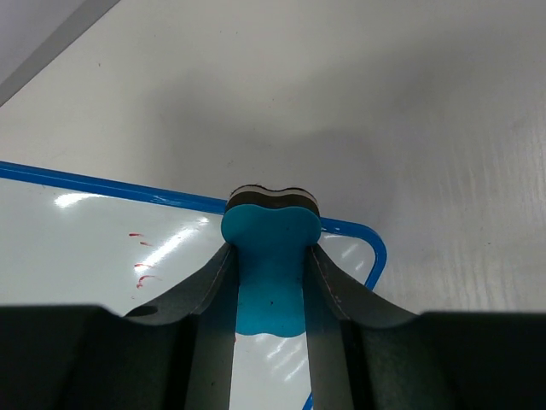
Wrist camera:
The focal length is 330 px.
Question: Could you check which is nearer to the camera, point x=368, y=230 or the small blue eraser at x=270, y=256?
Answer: small blue eraser at x=270, y=256

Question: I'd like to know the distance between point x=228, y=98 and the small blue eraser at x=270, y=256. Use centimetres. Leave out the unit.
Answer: 14.0

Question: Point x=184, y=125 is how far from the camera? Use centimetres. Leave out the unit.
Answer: 26.1

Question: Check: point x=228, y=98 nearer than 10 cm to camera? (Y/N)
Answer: N

